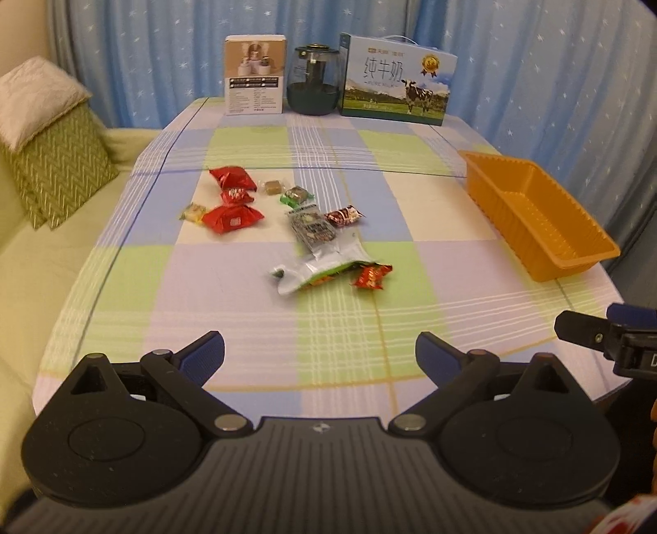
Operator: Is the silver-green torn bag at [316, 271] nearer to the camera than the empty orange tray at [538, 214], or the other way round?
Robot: The silver-green torn bag.
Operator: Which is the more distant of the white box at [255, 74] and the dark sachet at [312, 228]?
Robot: The white box.
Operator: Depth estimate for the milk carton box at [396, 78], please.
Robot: 62.0 centimetres.
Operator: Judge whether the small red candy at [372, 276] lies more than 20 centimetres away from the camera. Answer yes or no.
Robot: Yes.
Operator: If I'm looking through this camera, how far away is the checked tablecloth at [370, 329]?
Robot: 28.4 centimetres.
